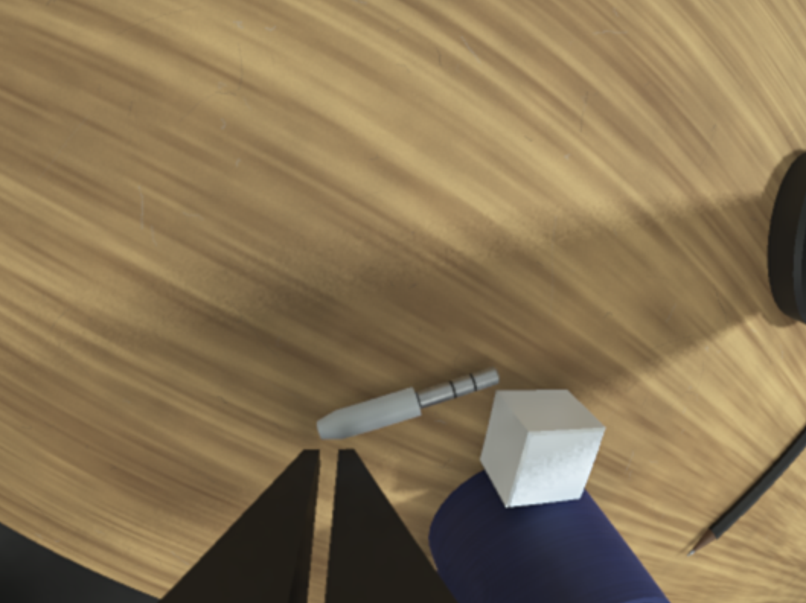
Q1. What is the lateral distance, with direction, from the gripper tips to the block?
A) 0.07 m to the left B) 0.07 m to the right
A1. B

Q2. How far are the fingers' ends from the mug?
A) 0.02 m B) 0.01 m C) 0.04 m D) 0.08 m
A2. D

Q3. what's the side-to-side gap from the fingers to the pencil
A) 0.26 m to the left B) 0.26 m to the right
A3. B

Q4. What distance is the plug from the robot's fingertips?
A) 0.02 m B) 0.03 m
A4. B

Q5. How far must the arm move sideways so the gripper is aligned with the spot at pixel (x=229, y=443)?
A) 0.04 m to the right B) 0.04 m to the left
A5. B

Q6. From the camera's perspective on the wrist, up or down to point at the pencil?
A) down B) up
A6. A

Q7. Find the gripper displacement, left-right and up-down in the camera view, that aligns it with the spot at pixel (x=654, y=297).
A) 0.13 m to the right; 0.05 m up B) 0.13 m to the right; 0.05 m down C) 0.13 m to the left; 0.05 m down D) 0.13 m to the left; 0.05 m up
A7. A

